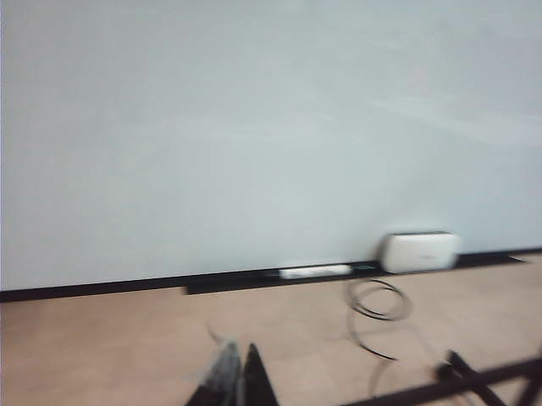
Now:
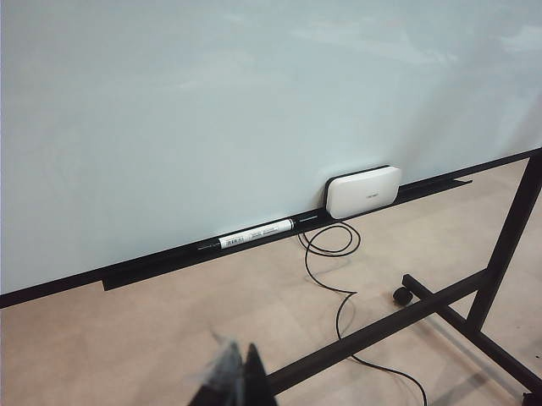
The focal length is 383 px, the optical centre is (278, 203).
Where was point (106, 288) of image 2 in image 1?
[187, 293]
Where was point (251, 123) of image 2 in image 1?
[328, 175]
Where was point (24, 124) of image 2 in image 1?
[158, 152]
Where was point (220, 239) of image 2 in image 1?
[283, 271]
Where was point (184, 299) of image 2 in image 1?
[225, 332]
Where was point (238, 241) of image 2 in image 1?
[298, 276]
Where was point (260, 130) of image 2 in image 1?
[334, 182]
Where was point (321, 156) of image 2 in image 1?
[384, 212]
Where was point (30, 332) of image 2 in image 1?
[85, 335]
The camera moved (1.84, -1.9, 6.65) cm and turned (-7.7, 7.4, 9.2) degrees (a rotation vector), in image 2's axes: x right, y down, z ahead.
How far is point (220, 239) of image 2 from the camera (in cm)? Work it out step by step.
Same point in image 1: (283, 271)
Lens distortion: small
Without the rotation = (283, 271) rotated by (7.7, -7.4, -9.2) degrees = (240, 221)
Shift in x = 240 - 220 = 20 px
Pixels from centre = 240 - 278 = -38 px
Depth = (focal length * move right - pixels from centre * move ahead) / shift = (383 * 1.84 - (-38) * 6.65) / 20 = (704.72 - (-252.7)) / 20 = 957.42 / 20 = 47.9 cm
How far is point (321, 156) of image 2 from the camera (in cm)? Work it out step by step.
Same point in image 1: (384, 212)
Lens distortion: small
Without the rotation = (384, 212) rotated by (7.7, -7.4, -9.2) degrees = (329, 148)
Shift in x = 329 - 321 = 8 px, too small to triangulate
Estimated depth: about 52.0 cm
